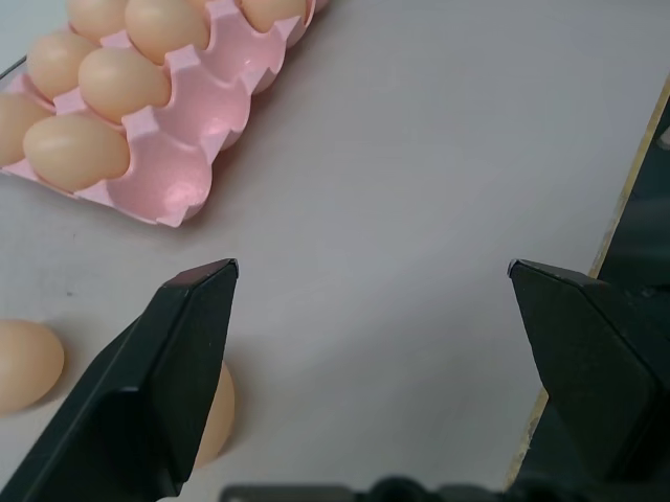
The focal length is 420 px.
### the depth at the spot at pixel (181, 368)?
6.7 cm.

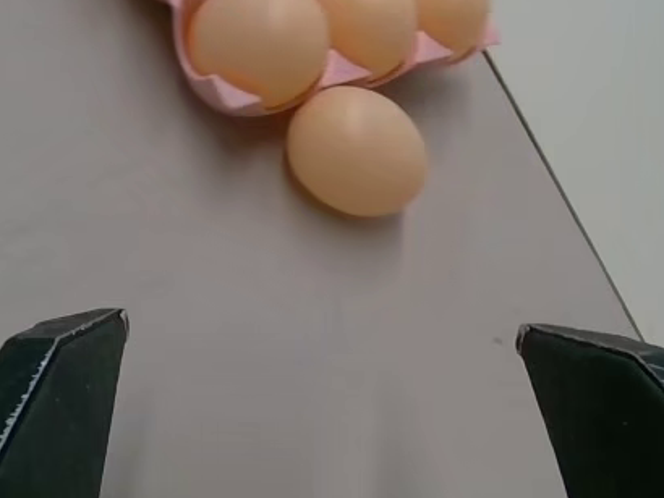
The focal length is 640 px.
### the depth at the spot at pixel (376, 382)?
19.1 cm.

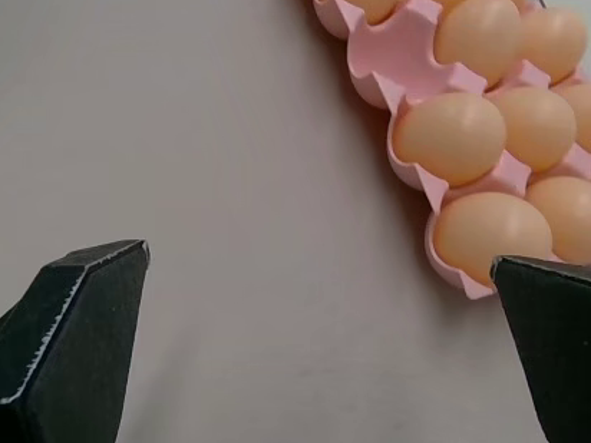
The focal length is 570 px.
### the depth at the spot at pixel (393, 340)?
21.9 cm.

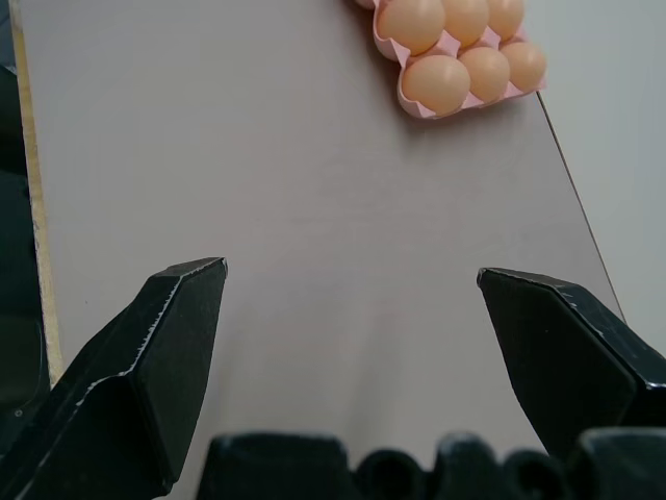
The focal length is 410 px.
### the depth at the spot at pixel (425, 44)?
27.4 cm.

